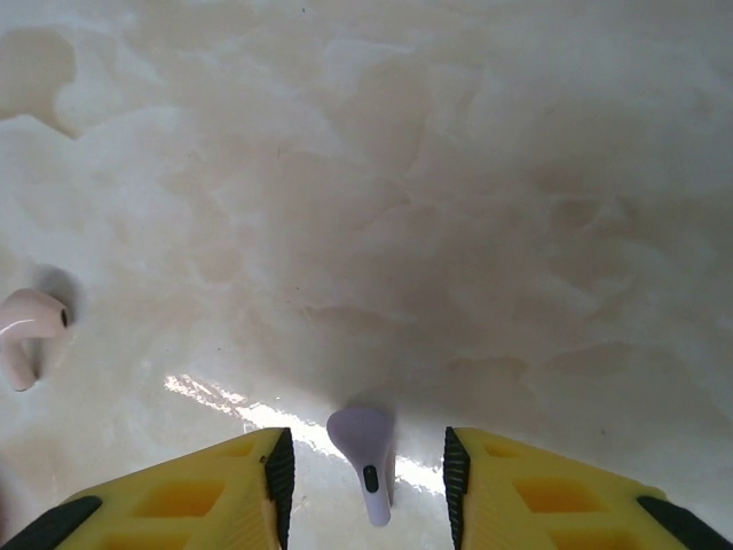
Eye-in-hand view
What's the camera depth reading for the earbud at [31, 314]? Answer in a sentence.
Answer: That's 12.2 cm.
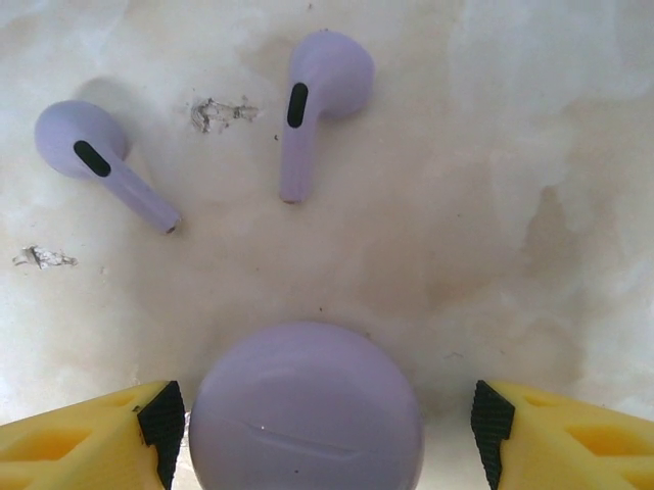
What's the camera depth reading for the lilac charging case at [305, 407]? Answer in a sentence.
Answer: That's 7.8 cm.
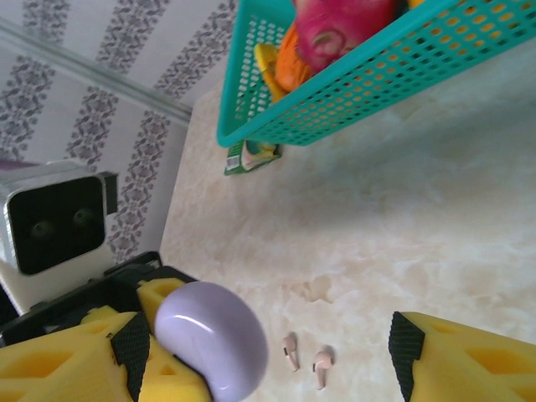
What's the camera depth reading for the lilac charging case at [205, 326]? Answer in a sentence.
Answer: That's 11.3 cm.
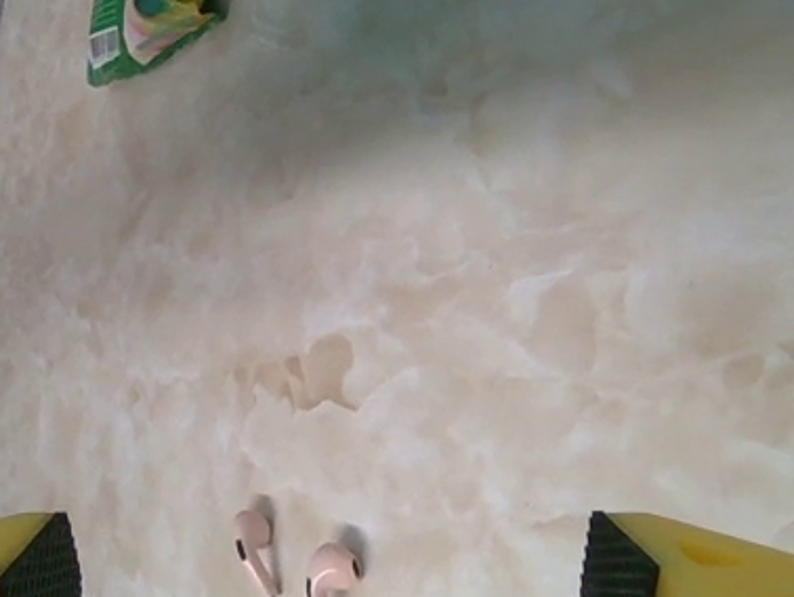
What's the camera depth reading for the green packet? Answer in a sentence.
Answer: That's 42.6 cm.
